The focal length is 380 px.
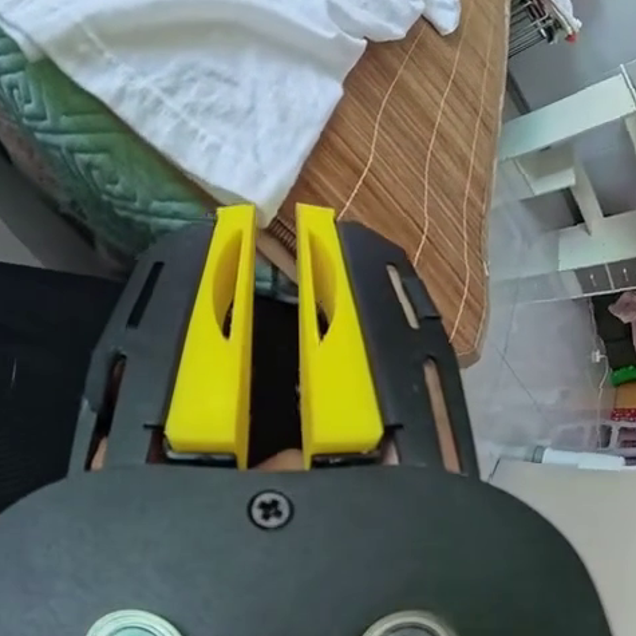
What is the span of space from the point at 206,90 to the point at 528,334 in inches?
78.73

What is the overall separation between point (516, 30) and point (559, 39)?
23.3 centimetres

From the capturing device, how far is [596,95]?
1.258 m

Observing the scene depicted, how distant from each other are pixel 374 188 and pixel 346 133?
0.041m

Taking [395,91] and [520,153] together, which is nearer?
[395,91]

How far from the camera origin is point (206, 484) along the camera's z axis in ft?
0.178

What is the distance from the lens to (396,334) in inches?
3.26

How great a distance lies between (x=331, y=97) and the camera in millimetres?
208

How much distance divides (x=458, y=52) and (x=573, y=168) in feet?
5.287

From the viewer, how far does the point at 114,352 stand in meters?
0.073

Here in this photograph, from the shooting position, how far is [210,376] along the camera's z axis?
0.072m

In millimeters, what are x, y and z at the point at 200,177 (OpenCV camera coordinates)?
(-56, -65, 163)

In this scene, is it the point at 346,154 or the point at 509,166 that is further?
the point at 509,166

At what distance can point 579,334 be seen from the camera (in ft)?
7.801

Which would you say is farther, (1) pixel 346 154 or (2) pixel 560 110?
(2) pixel 560 110

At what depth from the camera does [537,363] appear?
6.079 feet

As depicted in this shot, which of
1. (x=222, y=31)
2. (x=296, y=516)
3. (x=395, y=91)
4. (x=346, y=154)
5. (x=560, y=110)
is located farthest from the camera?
(x=560, y=110)

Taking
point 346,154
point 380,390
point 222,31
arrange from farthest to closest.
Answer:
point 346,154, point 222,31, point 380,390

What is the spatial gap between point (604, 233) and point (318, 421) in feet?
8.545

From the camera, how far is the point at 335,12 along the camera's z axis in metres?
0.247

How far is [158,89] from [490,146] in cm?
42.6

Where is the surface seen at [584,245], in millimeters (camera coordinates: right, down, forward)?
(1673, -356, 2012)

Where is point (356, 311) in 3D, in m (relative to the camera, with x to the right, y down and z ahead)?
(0.009, -0.001, 0.087)
